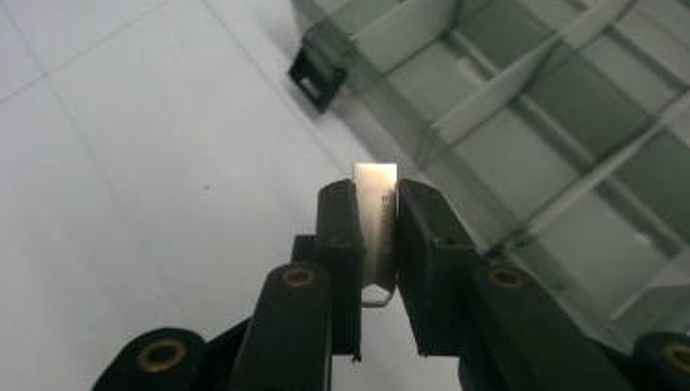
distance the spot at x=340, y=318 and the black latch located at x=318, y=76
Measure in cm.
Best guess: 12.7 centimetres.
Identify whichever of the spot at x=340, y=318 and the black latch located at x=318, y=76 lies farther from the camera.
That's the black latch located at x=318, y=76.
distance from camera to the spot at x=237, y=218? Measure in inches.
I'd say 7.1 inches.
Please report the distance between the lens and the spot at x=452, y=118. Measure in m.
0.147 metres or so.
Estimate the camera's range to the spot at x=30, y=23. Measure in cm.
About 21.9 centimetres.
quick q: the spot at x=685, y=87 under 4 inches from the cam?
no
